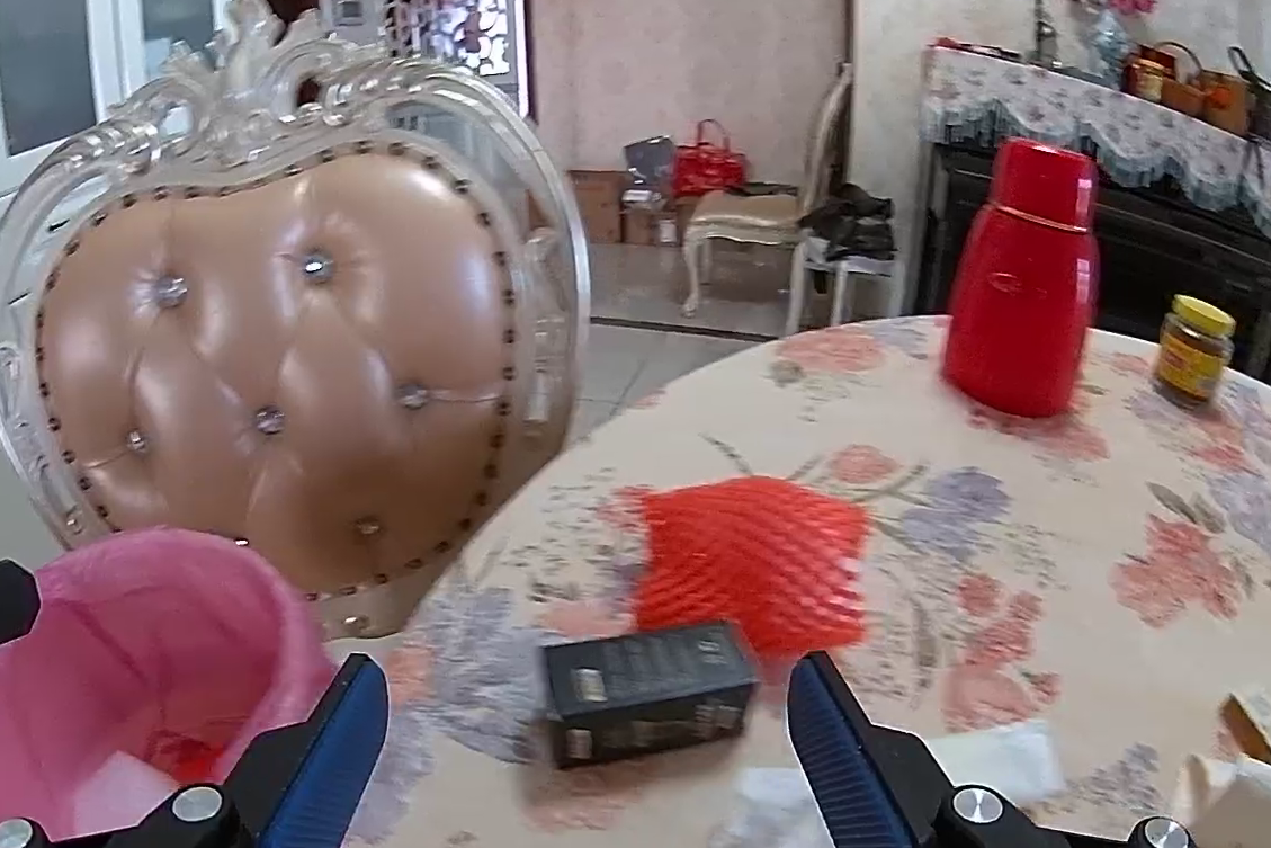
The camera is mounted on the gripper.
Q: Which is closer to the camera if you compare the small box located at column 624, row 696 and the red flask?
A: the small box
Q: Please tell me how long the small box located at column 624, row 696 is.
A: 8.3 centimetres
